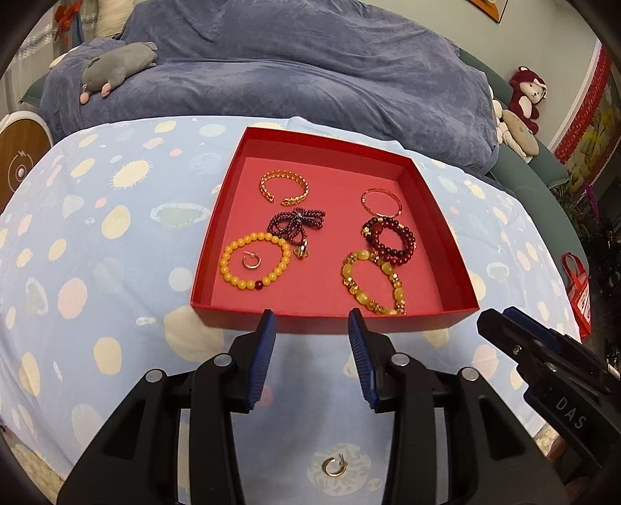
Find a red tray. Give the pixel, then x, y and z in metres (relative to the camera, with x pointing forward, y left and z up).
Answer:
(435, 218), at (0.258, -0.150, 0.041)

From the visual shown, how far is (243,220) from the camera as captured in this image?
9.54 inches

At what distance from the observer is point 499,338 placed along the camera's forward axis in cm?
10.1

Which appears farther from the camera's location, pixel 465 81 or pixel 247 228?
pixel 465 81

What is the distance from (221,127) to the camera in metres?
0.350

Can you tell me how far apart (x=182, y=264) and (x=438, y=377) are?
21.3cm

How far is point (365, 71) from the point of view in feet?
2.977

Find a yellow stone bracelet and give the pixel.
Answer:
(373, 282)

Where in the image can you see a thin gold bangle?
(380, 202)

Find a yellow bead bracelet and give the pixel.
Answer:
(254, 265)

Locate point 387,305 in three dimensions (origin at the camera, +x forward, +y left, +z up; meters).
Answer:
(0.218, -0.074, -0.052)

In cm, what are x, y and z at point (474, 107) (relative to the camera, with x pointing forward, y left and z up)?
(91.5, -91.4, 80.5)

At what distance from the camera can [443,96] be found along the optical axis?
3.004 ft

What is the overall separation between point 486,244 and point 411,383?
36.8 cm

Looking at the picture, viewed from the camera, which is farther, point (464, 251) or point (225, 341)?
point (464, 251)

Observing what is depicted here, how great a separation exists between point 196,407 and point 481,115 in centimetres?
156.1

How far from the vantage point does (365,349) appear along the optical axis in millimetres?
87

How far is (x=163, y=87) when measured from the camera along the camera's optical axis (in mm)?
587

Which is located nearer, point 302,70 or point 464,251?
point 464,251

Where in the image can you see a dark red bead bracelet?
[390,241]

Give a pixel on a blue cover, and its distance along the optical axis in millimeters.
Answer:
(310, 69), 802 millimeters

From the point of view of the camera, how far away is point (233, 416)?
5.45 inches

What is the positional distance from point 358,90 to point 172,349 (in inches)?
38.36
